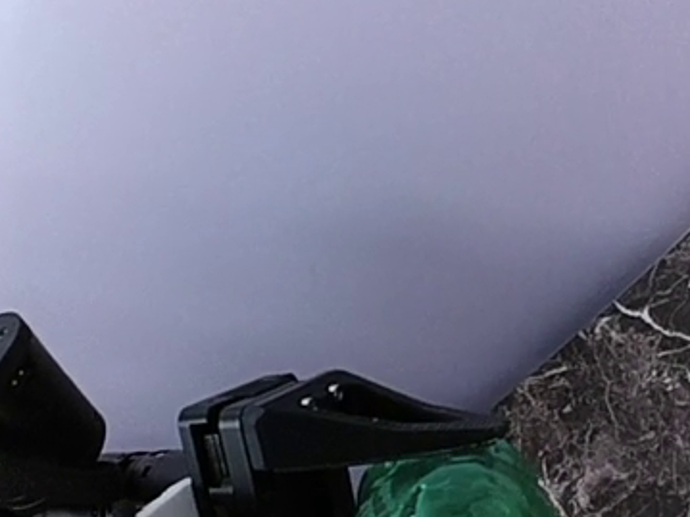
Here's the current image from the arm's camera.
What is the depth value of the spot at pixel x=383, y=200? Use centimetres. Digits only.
52.4

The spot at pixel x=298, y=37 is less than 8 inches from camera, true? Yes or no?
No.

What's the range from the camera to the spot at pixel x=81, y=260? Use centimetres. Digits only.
50.0

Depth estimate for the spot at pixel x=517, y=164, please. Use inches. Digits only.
20.9

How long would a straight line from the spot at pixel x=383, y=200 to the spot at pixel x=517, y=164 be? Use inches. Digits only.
4.6

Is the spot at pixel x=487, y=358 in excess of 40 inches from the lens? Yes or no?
No.

